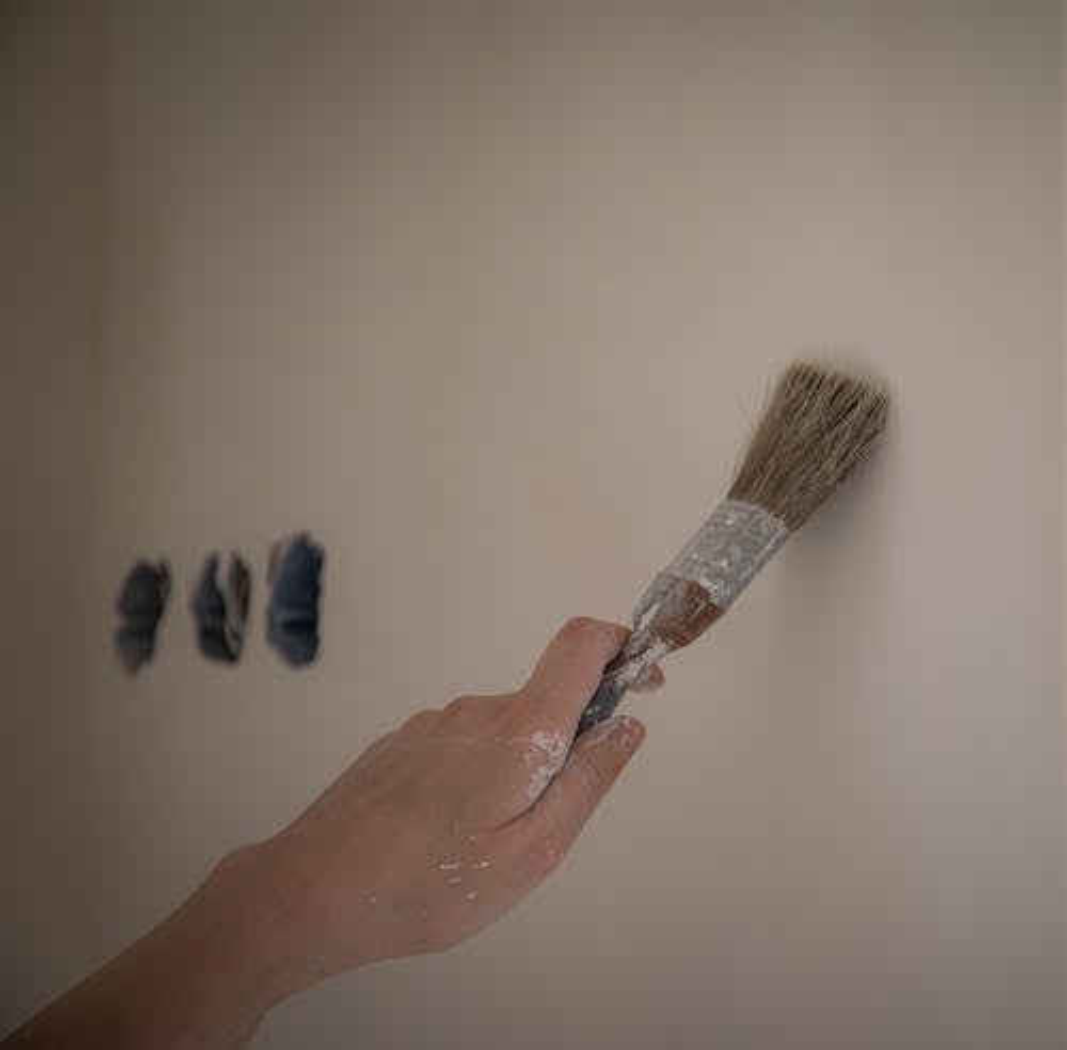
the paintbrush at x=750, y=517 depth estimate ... 56.3 cm
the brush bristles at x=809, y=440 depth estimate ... 56.4 cm
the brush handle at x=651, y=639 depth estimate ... 56.6 cm
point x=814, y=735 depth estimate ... 59.1 cm
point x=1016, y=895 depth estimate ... 54.1 cm
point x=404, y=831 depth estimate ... 54.3 cm
